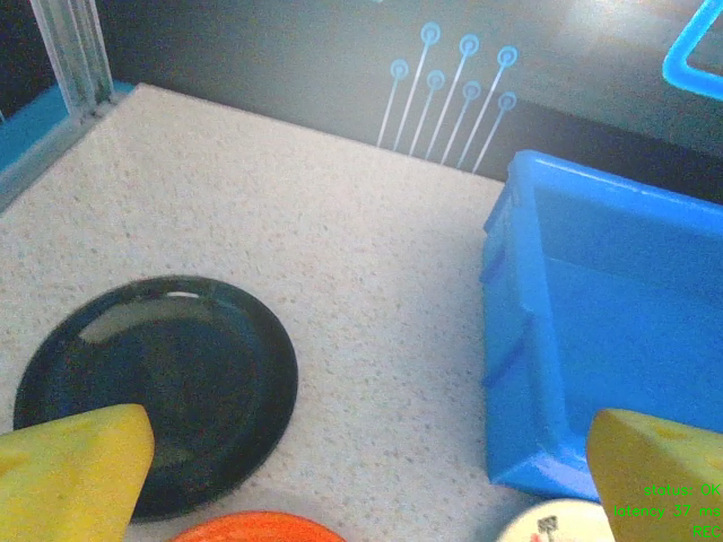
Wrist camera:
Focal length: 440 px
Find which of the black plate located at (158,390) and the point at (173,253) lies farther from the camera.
The point at (173,253).

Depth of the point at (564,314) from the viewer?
0.370 m.

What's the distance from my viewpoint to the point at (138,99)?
0.449 m.

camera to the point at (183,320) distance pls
0.293 m.

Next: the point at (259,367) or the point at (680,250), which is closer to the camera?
The point at (259,367).

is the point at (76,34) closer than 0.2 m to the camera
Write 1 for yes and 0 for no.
0

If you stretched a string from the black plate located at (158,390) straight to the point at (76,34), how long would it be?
0.378 m.

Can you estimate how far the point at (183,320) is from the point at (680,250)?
0.413 m.

